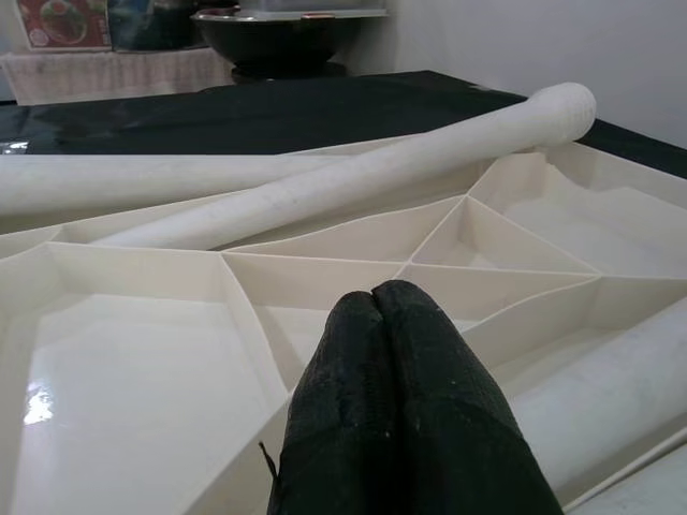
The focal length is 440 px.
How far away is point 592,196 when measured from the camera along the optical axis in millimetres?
343

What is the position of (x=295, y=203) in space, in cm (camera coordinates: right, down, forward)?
(-3.4, -3.3, 27.5)

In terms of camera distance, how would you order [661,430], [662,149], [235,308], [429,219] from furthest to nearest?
[662,149] > [429,219] > [235,308] > [661,430]

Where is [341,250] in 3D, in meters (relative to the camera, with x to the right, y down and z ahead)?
(-0.005, -0.004, 0.269)

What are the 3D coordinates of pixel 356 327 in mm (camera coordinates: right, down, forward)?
(1, 13, 78)

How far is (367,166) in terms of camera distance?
0.30 m

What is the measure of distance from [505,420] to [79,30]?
121.6cm

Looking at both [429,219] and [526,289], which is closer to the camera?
[526,289]

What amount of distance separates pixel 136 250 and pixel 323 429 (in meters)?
0.20

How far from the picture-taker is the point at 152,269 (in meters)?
0.23

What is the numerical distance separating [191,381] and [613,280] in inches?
8.00

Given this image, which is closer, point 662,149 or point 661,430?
point 661,430

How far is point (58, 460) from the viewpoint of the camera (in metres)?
0.16

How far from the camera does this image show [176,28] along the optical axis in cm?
102.4

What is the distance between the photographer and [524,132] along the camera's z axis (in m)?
0.35

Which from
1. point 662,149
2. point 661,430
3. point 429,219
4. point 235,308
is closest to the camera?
point 661,430

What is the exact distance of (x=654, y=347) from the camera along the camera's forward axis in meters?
0.18

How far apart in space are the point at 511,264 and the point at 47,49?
1.13 m

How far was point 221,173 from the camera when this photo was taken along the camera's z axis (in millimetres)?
292

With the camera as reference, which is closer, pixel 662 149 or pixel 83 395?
pixel 83 395

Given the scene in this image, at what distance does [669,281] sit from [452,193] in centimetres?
16.1

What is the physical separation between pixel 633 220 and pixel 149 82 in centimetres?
107.3

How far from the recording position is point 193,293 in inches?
9.15
